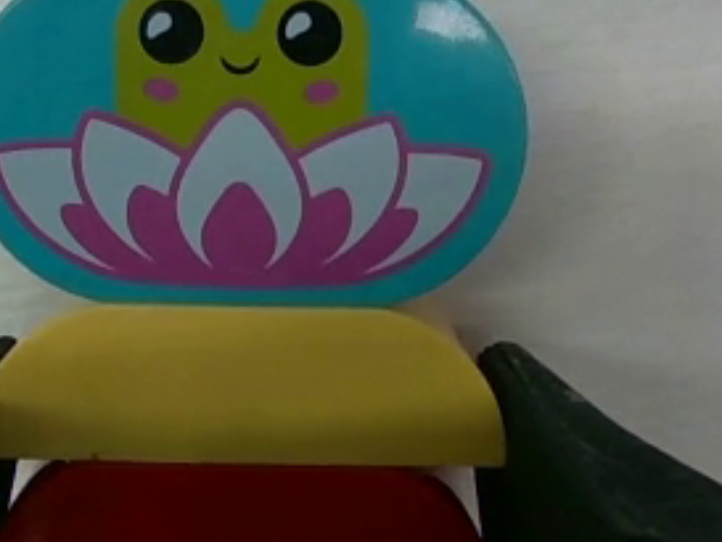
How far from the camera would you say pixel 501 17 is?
0.145m

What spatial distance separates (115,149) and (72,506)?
4.0 centimetres

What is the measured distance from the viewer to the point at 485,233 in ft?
0.380

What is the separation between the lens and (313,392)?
0.116m

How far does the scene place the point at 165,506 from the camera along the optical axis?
0.114 m

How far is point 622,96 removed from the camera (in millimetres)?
148

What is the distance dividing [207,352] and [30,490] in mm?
26

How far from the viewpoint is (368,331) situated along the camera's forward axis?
0.382 feet

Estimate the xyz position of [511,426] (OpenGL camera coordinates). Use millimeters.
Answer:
(17, -18, -121)

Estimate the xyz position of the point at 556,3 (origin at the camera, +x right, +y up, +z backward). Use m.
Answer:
(0.027, 0.037, -0.145)

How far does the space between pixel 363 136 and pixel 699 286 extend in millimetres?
66

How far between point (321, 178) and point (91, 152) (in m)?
0.025

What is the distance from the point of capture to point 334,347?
116 mm

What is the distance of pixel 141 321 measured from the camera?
11.5cm

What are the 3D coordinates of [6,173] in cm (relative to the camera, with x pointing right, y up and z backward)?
(-3.9, 1.1, -10.9)

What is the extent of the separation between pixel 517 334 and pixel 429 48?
5.7 centimetres

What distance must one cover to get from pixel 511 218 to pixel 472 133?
0.040m

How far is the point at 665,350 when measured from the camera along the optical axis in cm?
15.4
